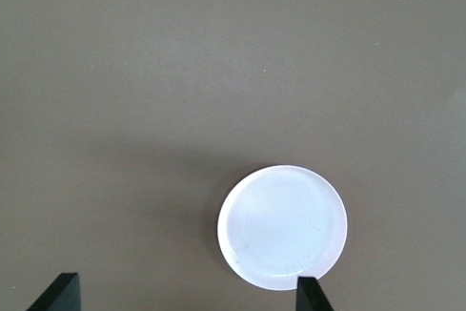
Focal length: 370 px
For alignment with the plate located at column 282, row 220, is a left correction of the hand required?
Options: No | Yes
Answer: No
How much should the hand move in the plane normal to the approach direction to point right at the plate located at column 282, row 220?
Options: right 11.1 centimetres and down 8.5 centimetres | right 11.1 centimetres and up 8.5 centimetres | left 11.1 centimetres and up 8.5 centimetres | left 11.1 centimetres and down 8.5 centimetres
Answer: right 11.1 centimetres and down 8.5 centimetres
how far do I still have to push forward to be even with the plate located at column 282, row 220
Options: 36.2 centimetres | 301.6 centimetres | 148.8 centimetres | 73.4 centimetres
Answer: 36.2 centimetres
